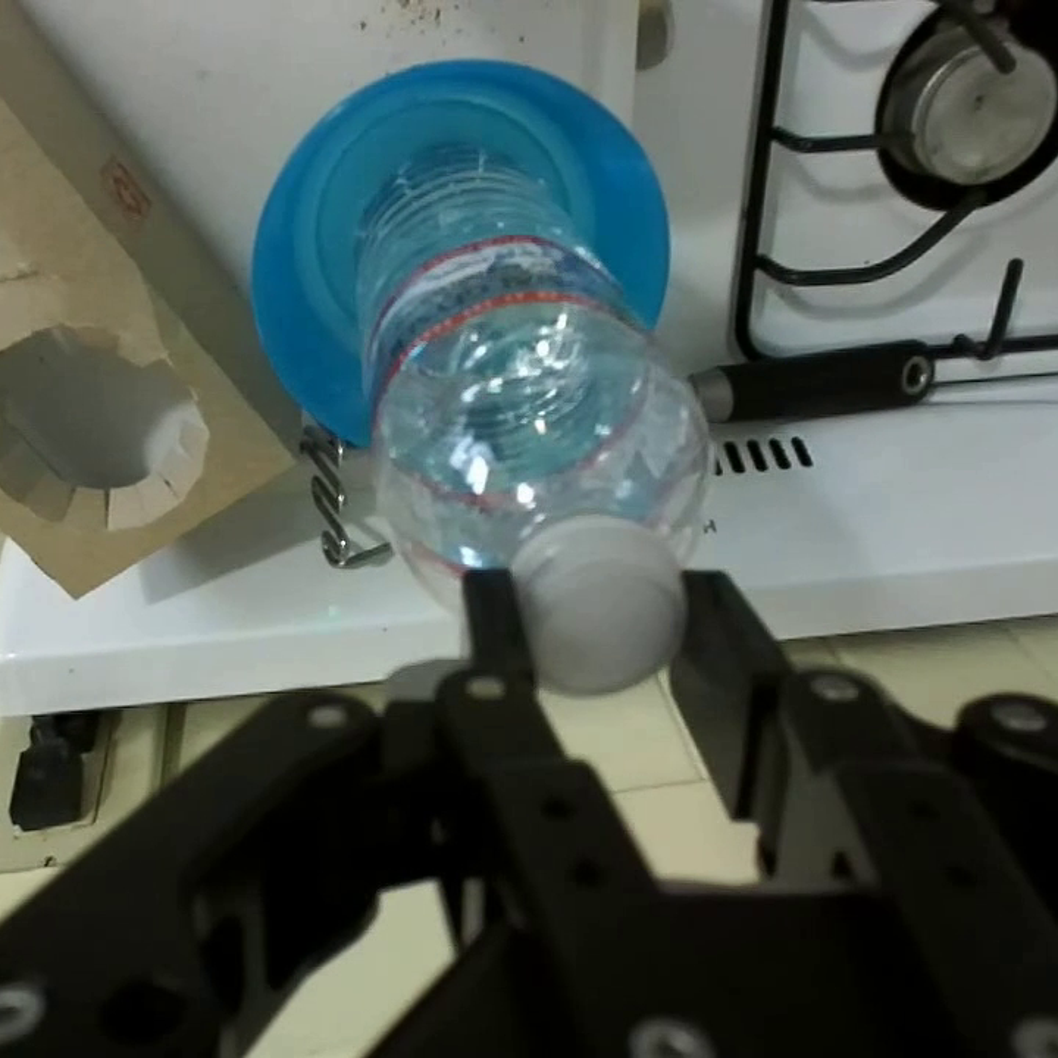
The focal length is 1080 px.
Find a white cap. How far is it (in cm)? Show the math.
Location: (594, 570)
Edges: (584, 517), (623, 688)
Apparent size = sqrt((623 - 584)^2 + (688 - 517)^2) = 175 px
Actual size: about 2.7 cm
Distance = focal length * actual size / apparent size = 1080 * 2.7 / 175 = 16.7 cm
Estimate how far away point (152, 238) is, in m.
0.381
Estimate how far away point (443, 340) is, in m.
0.202
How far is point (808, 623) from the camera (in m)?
0.482
